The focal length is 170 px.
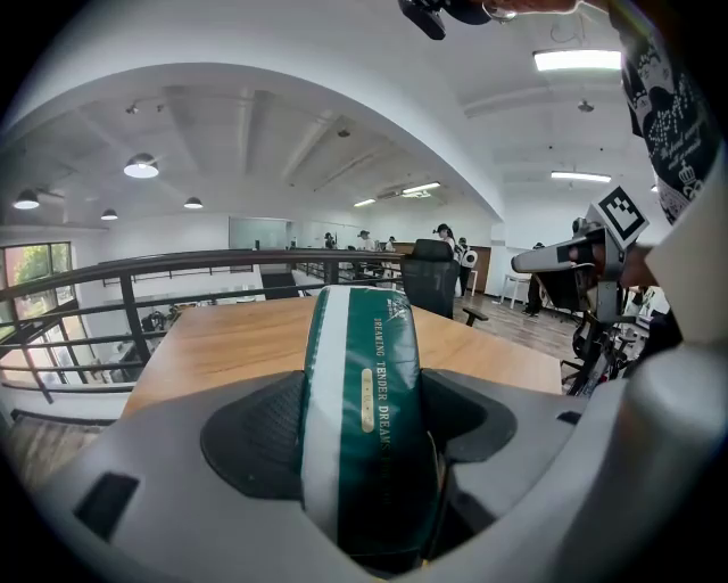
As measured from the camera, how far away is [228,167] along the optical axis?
3942 millimetres

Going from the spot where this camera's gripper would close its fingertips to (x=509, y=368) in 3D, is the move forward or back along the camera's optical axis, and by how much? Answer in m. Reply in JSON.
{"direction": "forward", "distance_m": 0.248}

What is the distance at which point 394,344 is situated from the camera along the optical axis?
9.0cm

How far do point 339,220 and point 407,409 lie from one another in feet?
23.184

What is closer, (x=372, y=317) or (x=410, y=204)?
(x=372, y=317)

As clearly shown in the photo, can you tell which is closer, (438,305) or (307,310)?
(307,310)

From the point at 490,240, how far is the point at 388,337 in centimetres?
538.0

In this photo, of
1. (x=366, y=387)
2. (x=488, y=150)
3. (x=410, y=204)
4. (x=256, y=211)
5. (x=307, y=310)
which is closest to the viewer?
(x=366, y=387)

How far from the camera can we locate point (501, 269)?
12.478 feet

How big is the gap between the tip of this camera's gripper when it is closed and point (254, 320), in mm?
594

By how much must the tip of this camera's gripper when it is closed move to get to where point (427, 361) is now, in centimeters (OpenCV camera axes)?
(16.0, 13.2, 30.0)

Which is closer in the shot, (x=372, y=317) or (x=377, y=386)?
(x=377, y=386)

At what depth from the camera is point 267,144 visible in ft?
10.866

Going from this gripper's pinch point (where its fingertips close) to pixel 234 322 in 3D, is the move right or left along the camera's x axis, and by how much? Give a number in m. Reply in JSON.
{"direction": "left", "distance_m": 0.450}

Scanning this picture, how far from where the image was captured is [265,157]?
3.935m

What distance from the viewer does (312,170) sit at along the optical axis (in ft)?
15.664

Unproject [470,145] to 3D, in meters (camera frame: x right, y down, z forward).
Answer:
(1.731, -2.316, 1.985)

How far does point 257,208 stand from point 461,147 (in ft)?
20.823

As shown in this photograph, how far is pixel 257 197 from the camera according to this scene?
17.107ft

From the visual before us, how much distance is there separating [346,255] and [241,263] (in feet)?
2.236

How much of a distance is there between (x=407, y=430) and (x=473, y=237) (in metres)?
5.741

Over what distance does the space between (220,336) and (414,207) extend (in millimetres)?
6958

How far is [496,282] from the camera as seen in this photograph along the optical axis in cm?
392.5

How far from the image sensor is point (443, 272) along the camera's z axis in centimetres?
130.0

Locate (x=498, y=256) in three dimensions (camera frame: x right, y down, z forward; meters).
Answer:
(3.626, -0.878, 3.817)

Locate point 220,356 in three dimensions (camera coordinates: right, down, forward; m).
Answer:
(-0.349, 0.165, 0.336)

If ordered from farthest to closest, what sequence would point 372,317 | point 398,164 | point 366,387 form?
point 398,164
point 372,317
point 366,387
